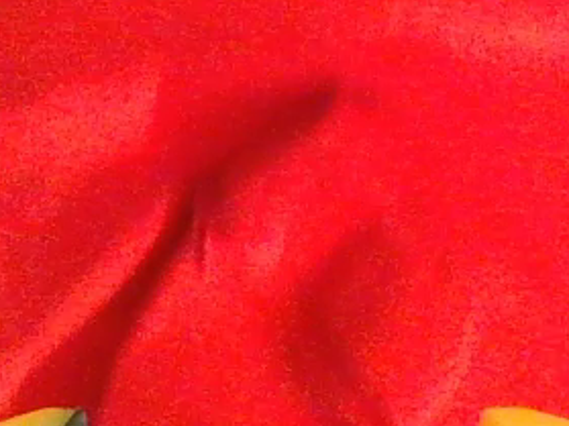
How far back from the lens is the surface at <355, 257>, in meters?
0.153 meters

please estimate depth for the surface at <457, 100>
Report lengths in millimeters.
151 millimeters

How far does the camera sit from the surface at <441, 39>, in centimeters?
14.7 centimeters

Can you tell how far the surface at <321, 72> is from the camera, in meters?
0.142 meters

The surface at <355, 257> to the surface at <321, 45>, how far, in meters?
0.041 meters

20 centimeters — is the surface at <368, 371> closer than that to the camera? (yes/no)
Yes

